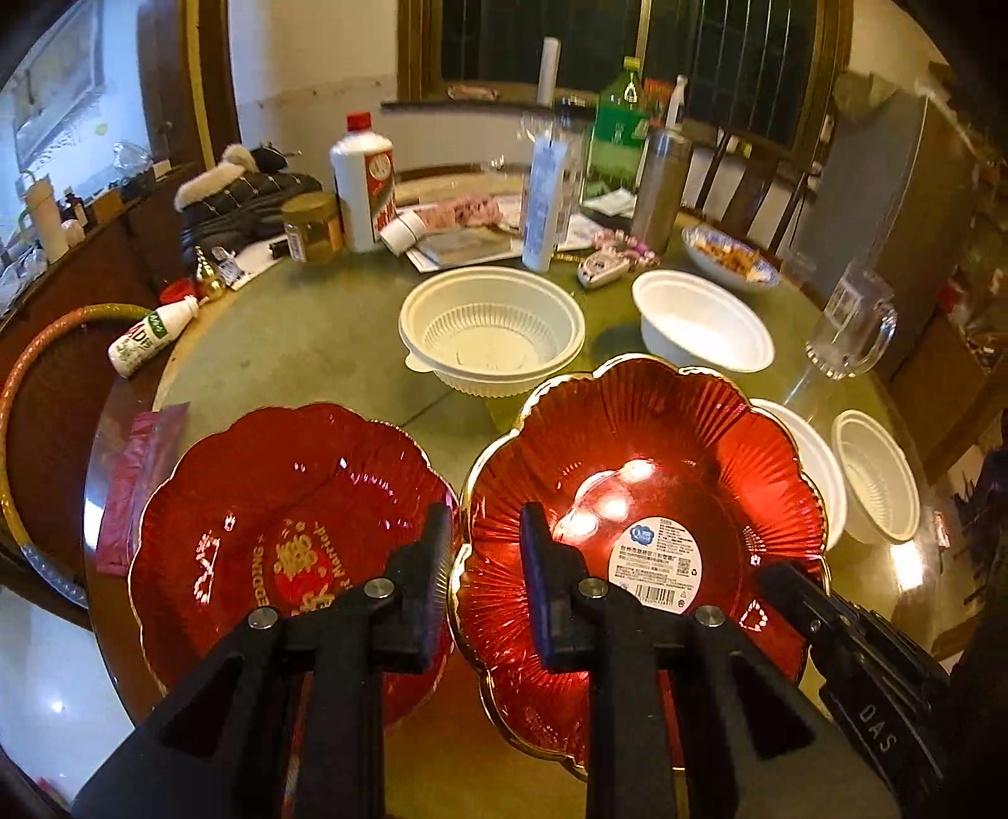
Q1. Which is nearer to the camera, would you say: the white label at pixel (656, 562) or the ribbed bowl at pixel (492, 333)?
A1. The white label is closest.

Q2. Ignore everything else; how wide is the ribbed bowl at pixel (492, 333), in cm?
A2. Somewhere near 14.1 cm.

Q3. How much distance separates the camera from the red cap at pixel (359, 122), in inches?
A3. Close to 13.6 in.

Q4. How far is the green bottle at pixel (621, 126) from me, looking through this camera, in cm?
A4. I'd estimate 53.5 cm.

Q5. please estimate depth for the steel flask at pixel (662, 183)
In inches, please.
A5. About 17.2 in from the camera.

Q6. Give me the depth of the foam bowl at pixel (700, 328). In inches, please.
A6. 14.5 in, roughly.

